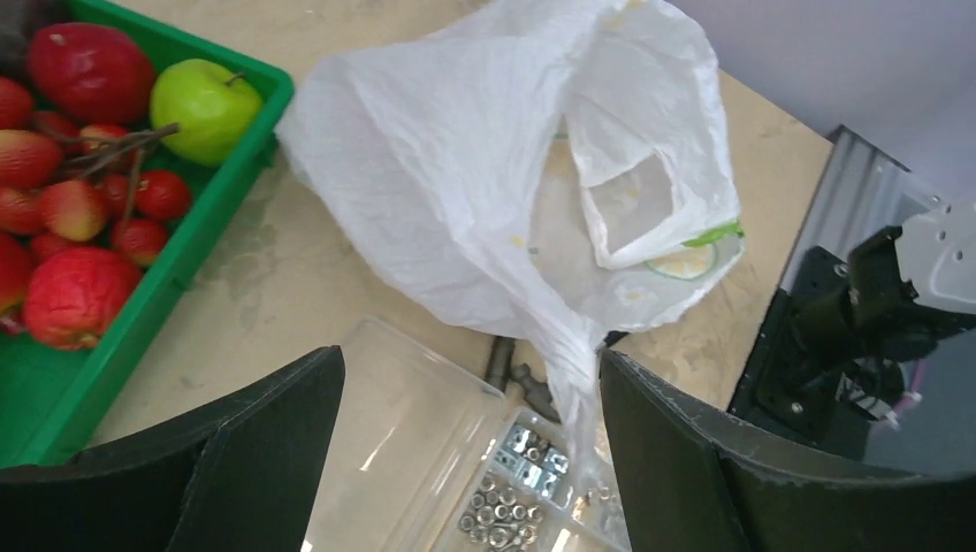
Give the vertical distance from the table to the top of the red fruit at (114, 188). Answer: 6.3 cm
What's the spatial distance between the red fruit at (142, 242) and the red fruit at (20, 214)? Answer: 6.7 cm
